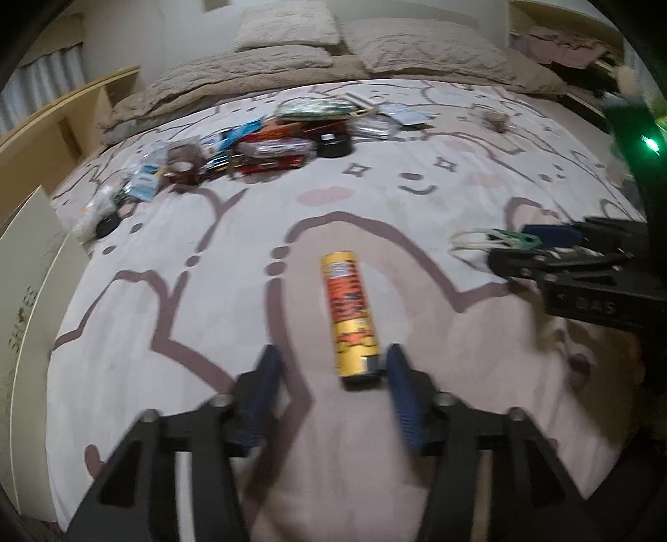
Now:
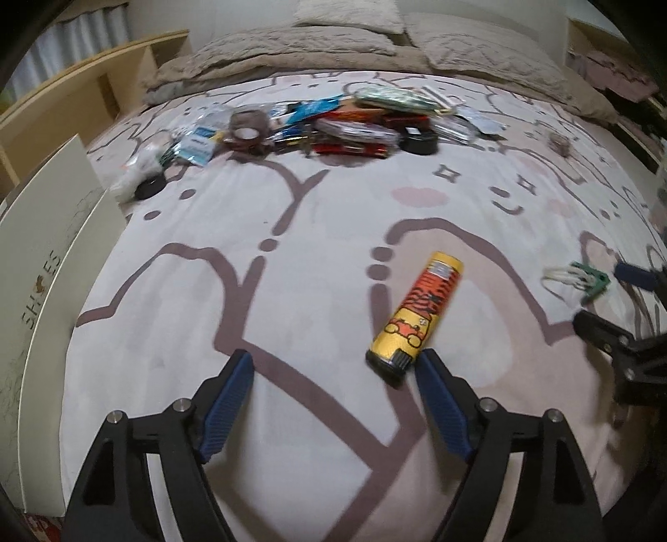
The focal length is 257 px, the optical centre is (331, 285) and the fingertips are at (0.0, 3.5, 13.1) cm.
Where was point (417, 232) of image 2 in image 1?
[314, 228]
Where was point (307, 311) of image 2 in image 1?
[216, 309]
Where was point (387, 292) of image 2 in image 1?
[282, 283]
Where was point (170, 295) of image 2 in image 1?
[120, 313]
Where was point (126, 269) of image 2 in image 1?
[90, 298]
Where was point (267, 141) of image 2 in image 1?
[201, 170]
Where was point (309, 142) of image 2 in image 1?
[233, 166]
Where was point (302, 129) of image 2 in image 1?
[227, 154]
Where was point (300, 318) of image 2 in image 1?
[211, 316]
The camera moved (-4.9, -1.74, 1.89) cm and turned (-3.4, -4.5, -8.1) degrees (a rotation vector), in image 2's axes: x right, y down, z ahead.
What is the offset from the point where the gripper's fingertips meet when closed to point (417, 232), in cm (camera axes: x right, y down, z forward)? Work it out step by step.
Match in image 1: (314, 228)
Lens distortion: small
Without the rotation = (314, 228) rotated by (3.4, 4.5, 8.1) degrees = (343, 211)
Disparity in x = 343 − 417 = -74 px
Pixels from centre = 343 − 331 = 12 px
Depth = (focal length × move right − pixels from centre × move ahead) ÷ disparity = (257 × (-4.9) − 12 × 1.89) ÷ (-74) = (-1259.3 − 22.68) ÷ (-74) = -1281.98 ÷ (-74) = 17.3 cm
Right of the camera ≈ 6.1 cm
Down from the camera ≈ -3.8 cm
Offset = (right, down, depth) − fingertips = (6.1, -3.8, 17.3) − (0.0, 3.5, 13.1) = (6.1, -7.3, 4.2) cm
Between the fingers? no
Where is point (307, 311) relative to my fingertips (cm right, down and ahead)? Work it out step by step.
Match in image 1: (216, 309)
Lens distortion: too large to triangulate
Estimated depth ≈ 13.9 cm
Right of the camera = (x − centre x) × depth ÷ focal length = (307 − 331) × 13.9 ÷ 257 = -1.3 cm
Down from the camera = (y − centre y) × depth ÷ focal length = (311 − 285) × 13.9 ÷ 257 = 1.4 cm
Offset = (right, down, depth) − fingertips = (-1.3, 1.4, 13.9) − (0.0, 3.5, 13.1) = (-1.3, -2.1, 0.8) cm
Between the fingers? maybe
